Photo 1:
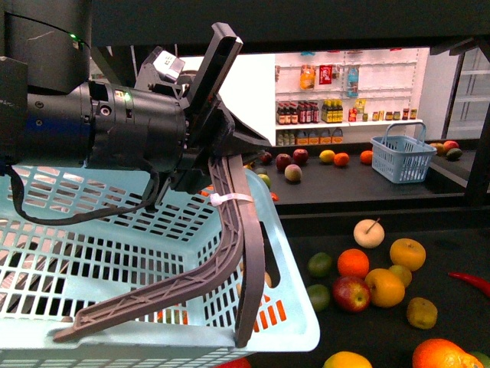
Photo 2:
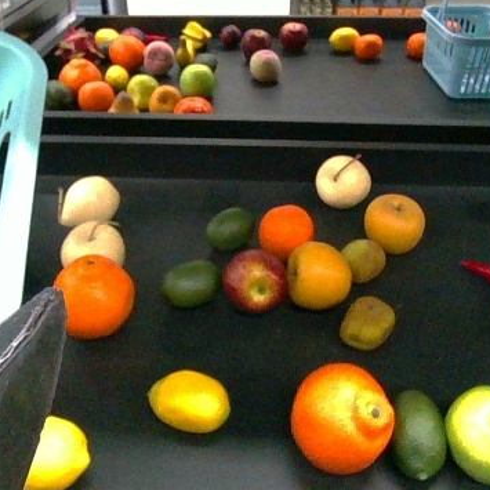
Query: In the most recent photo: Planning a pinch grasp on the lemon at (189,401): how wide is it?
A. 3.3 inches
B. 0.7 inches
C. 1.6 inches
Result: A
